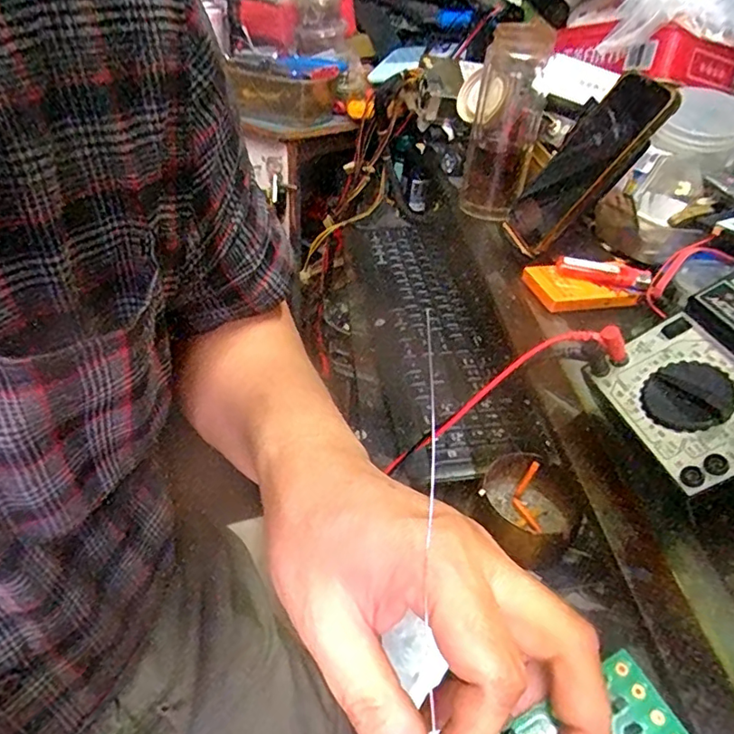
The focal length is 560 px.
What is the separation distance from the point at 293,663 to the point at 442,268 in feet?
1.595

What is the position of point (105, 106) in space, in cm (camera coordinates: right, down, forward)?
(-10.2, -10.2, 21.7)

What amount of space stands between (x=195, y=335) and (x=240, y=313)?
0.105ft

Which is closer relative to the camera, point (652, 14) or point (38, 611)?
point (38, 611)

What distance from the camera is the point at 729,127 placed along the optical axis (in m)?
0.495

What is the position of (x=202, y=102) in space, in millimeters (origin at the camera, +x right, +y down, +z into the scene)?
(-75, -121, 255)

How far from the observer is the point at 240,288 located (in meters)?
0.337

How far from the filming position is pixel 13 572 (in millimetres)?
250

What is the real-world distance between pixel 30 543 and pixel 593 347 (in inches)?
12.63

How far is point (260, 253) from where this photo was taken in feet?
1.117

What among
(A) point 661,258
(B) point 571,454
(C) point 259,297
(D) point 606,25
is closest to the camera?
(C) point 259,297

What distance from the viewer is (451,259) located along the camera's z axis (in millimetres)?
726

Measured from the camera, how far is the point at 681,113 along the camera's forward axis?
1.655 feet

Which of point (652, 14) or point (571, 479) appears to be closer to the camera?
point (571, 479)

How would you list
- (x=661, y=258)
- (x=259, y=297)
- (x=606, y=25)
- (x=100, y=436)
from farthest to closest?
(x=606, y=25), (x=661, y=258), (x=259, y=297), (x=100, y=436)

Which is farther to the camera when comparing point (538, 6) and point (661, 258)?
point (538, 6)

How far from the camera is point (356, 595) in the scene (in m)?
0.203

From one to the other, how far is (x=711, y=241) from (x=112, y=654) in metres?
0.548

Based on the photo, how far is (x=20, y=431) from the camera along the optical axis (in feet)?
0.705

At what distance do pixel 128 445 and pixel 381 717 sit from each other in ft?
0.603

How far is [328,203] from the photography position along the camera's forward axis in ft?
2.913

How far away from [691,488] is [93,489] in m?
0.306

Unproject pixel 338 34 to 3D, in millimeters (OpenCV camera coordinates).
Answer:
(-46, -530, 890)
